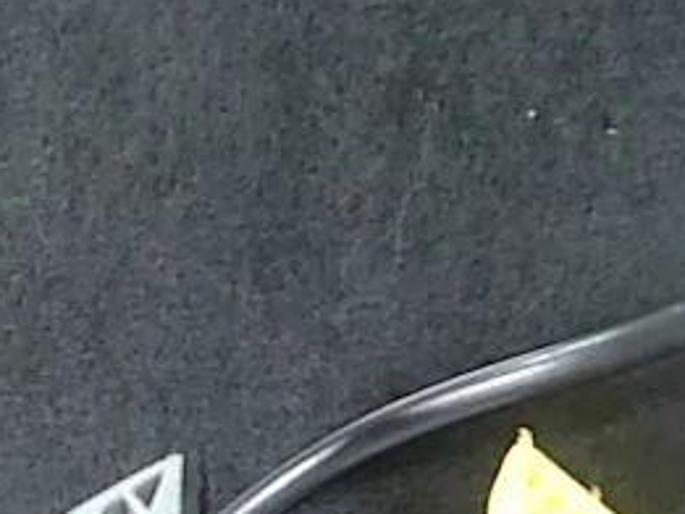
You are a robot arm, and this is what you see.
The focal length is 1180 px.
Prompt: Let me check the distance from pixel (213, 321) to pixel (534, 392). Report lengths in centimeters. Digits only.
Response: 3.3

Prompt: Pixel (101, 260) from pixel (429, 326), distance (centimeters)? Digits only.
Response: 3.6

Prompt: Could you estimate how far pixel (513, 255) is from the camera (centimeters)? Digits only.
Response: 11.2

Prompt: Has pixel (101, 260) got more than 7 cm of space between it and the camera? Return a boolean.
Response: true

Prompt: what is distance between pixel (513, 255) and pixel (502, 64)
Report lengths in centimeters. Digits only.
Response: 1.8

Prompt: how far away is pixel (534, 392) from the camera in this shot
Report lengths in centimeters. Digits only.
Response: 10.9

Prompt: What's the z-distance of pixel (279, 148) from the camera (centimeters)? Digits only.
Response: 12.0

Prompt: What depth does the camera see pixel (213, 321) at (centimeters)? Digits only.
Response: 11.9

